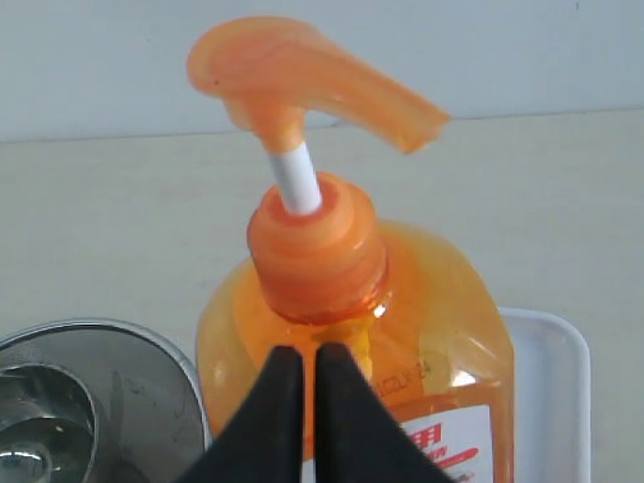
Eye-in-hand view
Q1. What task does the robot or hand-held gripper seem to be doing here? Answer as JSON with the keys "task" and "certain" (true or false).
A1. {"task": "reaching toward or handling an orange pump bottle", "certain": false}

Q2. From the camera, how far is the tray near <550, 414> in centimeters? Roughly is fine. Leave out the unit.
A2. 38

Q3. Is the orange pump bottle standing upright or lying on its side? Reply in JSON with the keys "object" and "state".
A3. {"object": "orange pump bottle", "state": "upright"}

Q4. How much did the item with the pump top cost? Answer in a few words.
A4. Can't tell from the photo.

